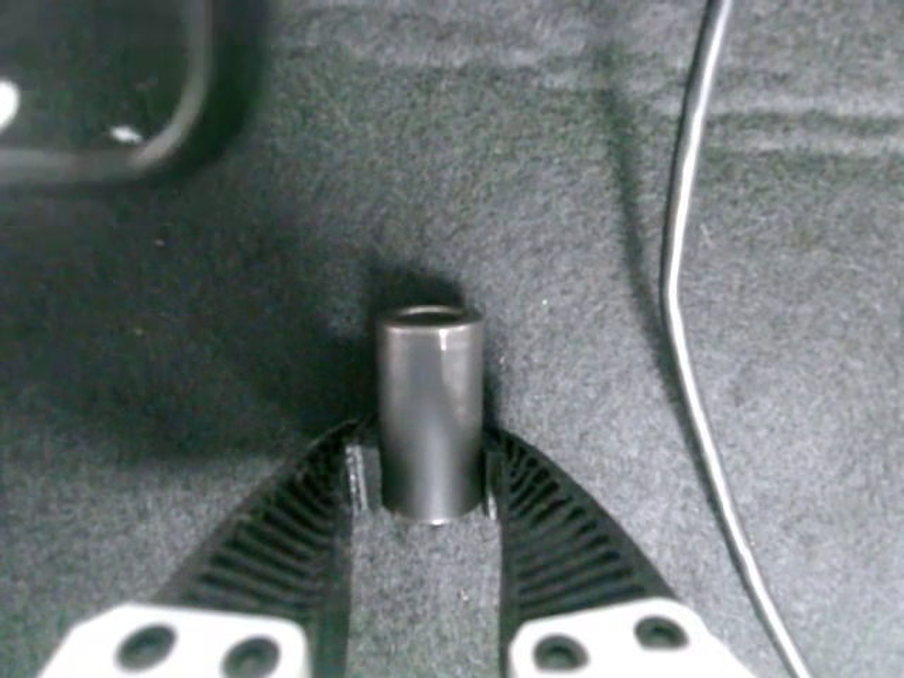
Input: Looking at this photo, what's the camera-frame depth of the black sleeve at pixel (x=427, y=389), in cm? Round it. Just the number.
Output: 11
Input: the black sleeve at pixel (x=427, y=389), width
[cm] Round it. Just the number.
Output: 2
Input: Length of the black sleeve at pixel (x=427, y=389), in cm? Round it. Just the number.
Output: 4
